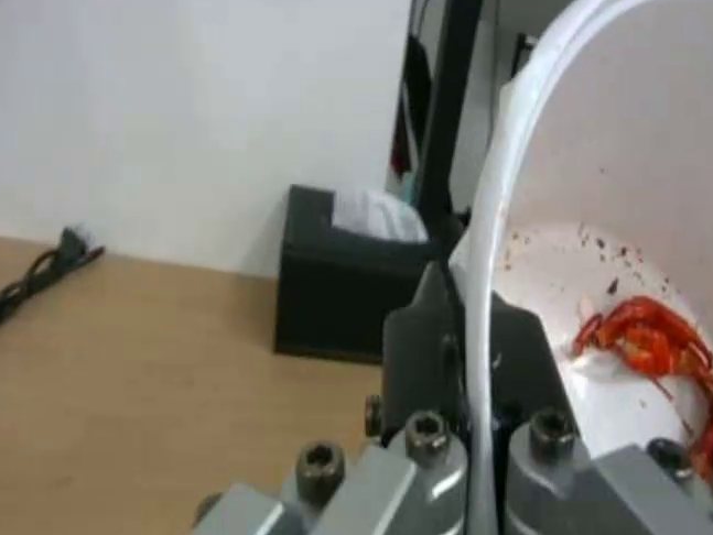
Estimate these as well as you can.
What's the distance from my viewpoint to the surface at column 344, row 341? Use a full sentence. From the lens, the surface at column 344, row 341 is about 55.8 cm away.
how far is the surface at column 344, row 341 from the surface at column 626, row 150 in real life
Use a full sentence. A string stretched from the surface at column 626, row 150 to the surface at column 344, row 341 would measure 38.4 cm.
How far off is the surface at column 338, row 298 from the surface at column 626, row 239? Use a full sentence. The vector from the surface at column 626, row 239 to the surface at column 338, row 298 has a length of 34.6 cm.
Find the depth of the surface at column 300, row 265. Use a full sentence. Looking through the camera, the surface at column 300, row 265 is about 52.5 cm away.
